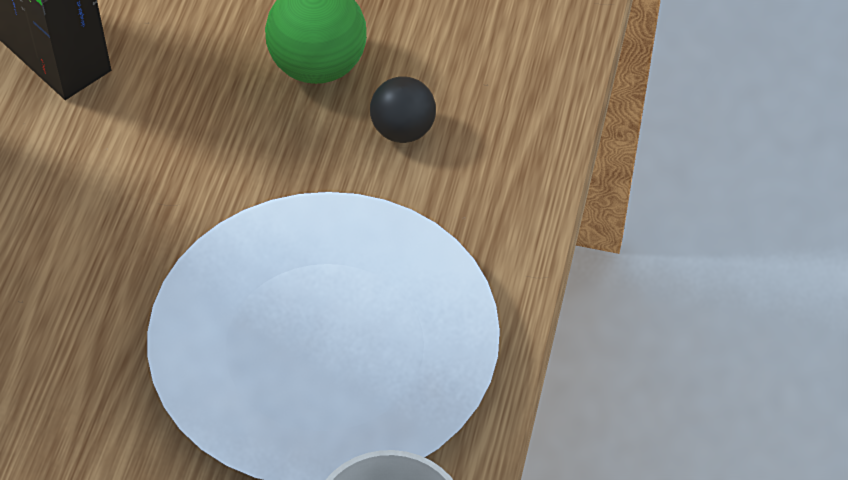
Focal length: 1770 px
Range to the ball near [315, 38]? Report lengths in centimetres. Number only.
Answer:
112.9
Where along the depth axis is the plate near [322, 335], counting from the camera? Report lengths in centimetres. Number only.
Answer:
105.6
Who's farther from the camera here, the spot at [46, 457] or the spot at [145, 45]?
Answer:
spot at [145, 45]
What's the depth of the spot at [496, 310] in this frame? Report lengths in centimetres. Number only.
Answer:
104.9
